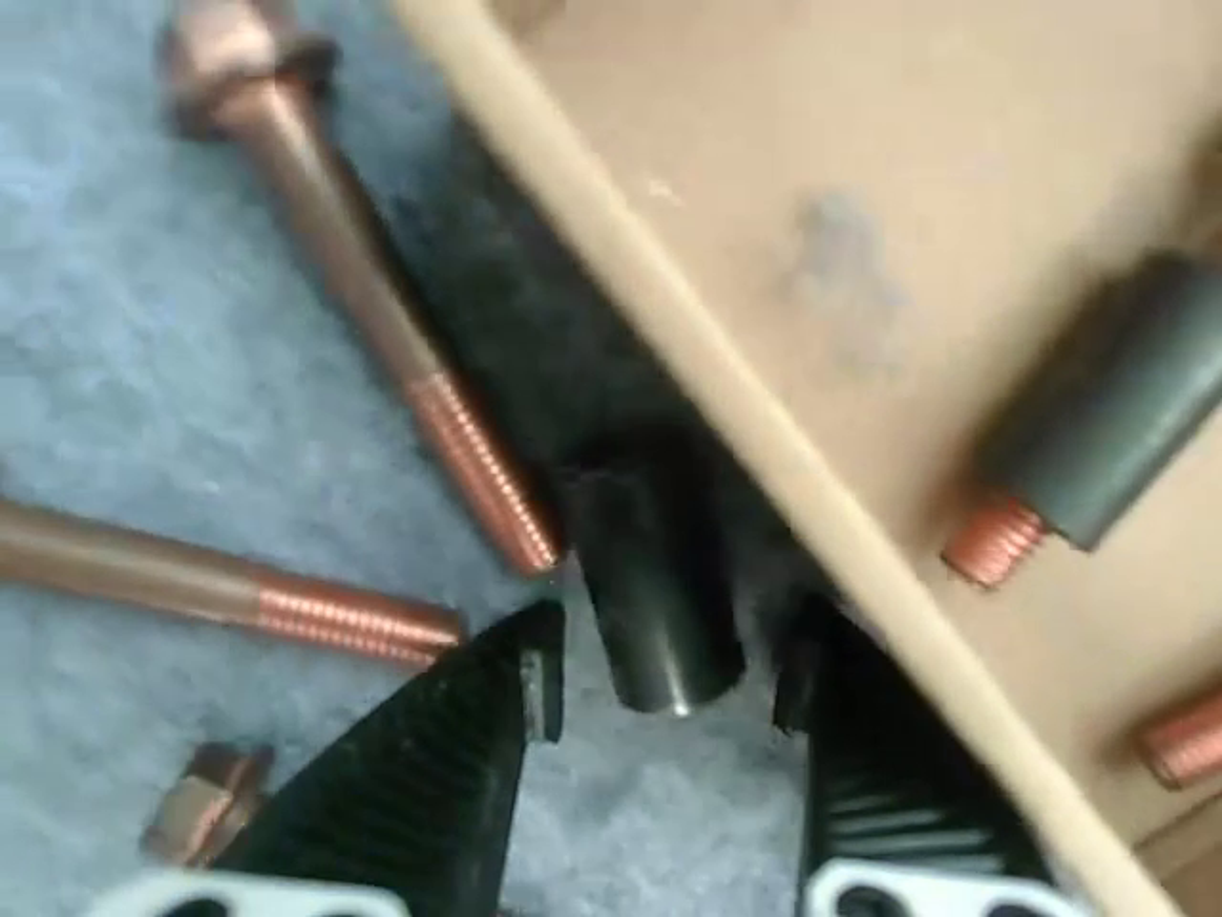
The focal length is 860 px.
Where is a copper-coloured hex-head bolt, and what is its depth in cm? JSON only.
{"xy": [365, 316], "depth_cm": 10.1}
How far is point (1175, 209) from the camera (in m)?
0.105
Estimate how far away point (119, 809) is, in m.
0.122
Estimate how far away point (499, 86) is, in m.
0.050
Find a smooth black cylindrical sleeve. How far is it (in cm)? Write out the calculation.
Location: (659, 583)
Edge pixels: (618, 436), (696, 710)
Apparent size = sqrt((696 - 618)^2 + (710 - 436)^2) = 285 px
Actual size: about 3.5 cm
Distance from the camera = focal length * actual size / apparent size = 860 * 3.5 / 285 = 10.6 cm
